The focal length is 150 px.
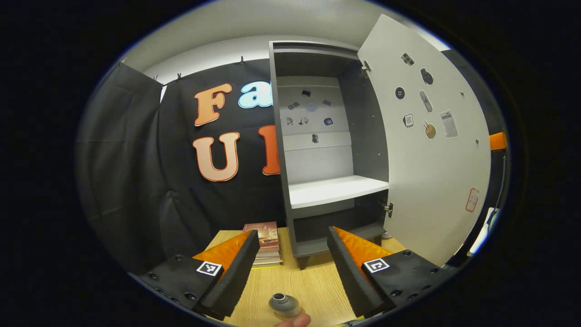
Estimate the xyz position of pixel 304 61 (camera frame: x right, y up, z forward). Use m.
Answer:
(0.063, 0.506, 0.470)

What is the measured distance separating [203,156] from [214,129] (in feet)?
0.694

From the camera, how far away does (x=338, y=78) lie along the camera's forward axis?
0.663 m

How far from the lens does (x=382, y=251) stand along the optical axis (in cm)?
7.8

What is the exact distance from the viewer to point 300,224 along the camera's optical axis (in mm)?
605

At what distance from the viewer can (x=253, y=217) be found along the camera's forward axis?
880 mm

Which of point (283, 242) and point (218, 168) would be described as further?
point (218, 168)

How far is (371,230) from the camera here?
44.2cm

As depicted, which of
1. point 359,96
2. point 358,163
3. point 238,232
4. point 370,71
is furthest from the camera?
point 238,232

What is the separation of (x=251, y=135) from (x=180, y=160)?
1.836 ft

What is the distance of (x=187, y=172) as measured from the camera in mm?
834

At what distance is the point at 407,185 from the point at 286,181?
37.2 centimetres

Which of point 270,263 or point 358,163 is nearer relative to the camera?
point 270,263

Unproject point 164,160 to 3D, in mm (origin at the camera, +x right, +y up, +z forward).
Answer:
(-869, 39, 731)

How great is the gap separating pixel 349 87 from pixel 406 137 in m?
0.442

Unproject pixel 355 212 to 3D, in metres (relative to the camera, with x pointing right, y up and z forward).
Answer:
(0.323, -0.263, 0.624)

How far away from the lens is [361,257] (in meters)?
0.079

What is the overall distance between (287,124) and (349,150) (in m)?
0.359

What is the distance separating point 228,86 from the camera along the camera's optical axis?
0.846m

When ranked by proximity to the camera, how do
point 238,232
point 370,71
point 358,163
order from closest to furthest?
point 370,71
point 358,163
point 238,232

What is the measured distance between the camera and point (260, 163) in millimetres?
868

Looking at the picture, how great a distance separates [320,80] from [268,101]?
37.2 centimetres

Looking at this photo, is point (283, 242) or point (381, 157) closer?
point (381, 157)
